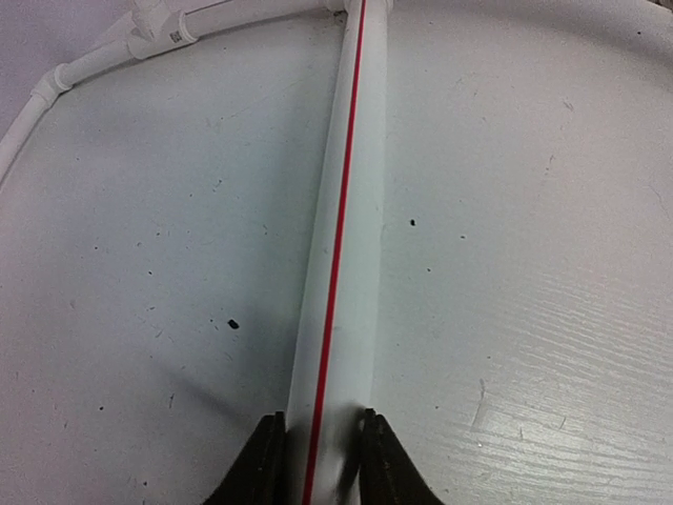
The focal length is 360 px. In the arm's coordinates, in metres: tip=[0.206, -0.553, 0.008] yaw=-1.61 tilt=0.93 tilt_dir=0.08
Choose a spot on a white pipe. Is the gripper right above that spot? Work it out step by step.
White pipe: pixel (334, 342)
Where the gripper would land: (328, 427)
Offset right in the image ≈ 0.003 m
Offset up in the image ≈ 0.023 m
Image right, in the arm's axes = (cos(yaw), sin(yaw)) = (cos(-1.61), sin(-1.61)) = (-0.039, -0.999)
Image up, in the arm's axes = (-sin(yaw), cos(yaw)) = (0.999, -0.039)
Move = offset right · image right + offset up · image up = 0.003 · (-0.039, -0.999) + 0.023 · (0.999, -0.039) = (0.023, -0.004) m
Target = tip + move = (0.206, -0.553) + (0.023, -0.004) = (0.229, -0.557) m
Distance to move = √(0.023² + (-0.004)²) = 0.023 m
Lined up (within 0.02 m)? 0.023 ≥ 0.02, so no
